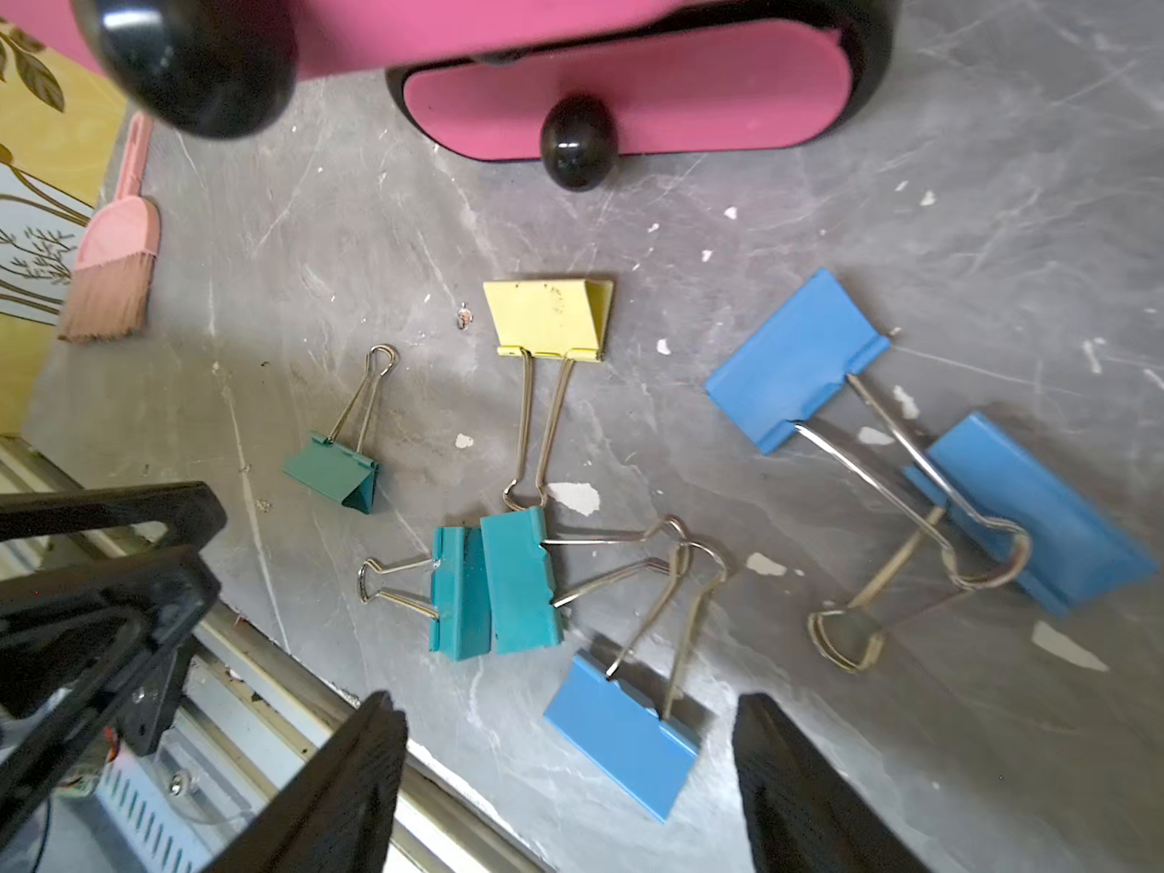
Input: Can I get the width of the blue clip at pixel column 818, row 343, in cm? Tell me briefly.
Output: That'd be about 3.2 centimetres.
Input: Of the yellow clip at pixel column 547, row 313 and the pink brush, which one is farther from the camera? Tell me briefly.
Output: It's the pink brush.
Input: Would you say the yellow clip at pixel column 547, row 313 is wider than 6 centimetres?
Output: no
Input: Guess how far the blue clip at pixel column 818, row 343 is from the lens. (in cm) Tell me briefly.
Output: 16.2 centimetres or so.
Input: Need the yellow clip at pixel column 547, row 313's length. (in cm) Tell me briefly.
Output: Probably 5.1 centimetres.
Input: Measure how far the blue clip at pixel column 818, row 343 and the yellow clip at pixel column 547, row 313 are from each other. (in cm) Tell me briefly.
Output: Estimated: 10.2 centimetres.
